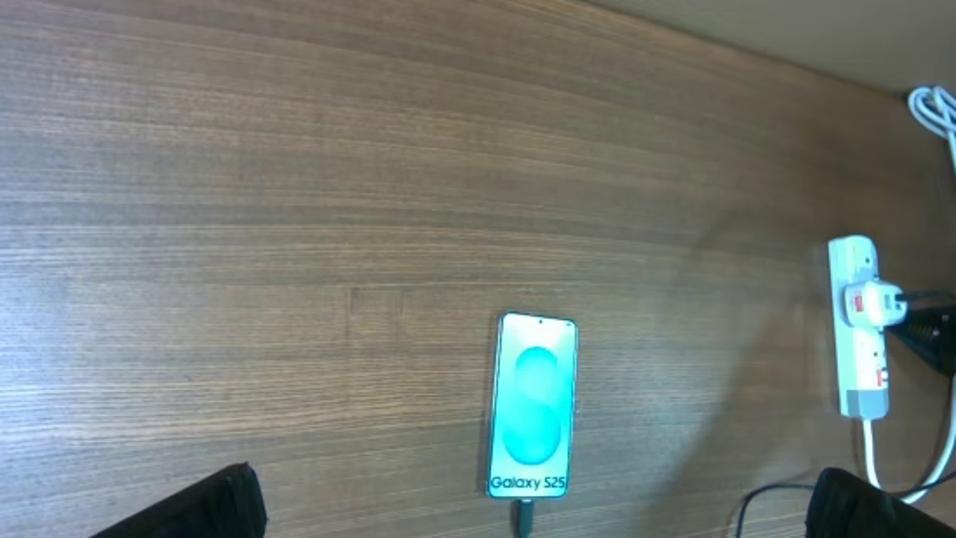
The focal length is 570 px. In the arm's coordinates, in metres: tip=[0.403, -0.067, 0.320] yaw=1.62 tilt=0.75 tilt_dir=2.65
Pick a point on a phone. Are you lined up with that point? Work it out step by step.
Phone: at (537, 340)
Spot straight below the gripper: (334, 413)
Offset right in the image ≈ 0.152 m
Offset up in the image ≈ 0.060 m
Image right, in the arm's axes = (cos(yaw), sin(yaw)) = (cos(1.62), sin(1.62)) = (-0.049, 0.999)
Image up, in the arm's axes = (-sin(yaw), cos(yaw)) = (-0.999, -0.049)
Move = offset right × image right + offset up × image up = 0.152 × (-0.049, 0.999) + 0.060 × (-0.999, -0.049) = (-0.067, 0.149) m
Target = tip + move = (0.403, -0.067) + (-0.067, 0.149) = (0.336, 0.082) m
Distance to move = √((-0.067)² + 0.149²) = 0.163 m
Lined up (within 0.02 m)? 0.163 ≥ 0.02, so no
